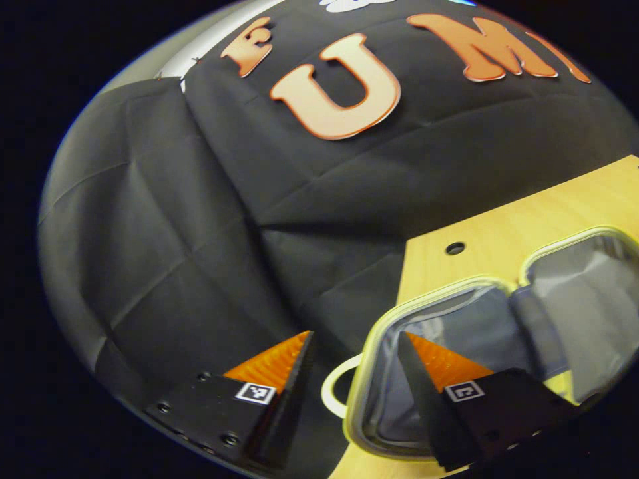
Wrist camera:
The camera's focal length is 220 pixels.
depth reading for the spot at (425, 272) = 47.2 cm
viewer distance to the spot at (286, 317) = 62.9 cm
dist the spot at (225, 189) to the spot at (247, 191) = 7.7 cm
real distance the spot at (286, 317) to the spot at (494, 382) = 64.4 cm
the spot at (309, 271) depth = 73.2 cm
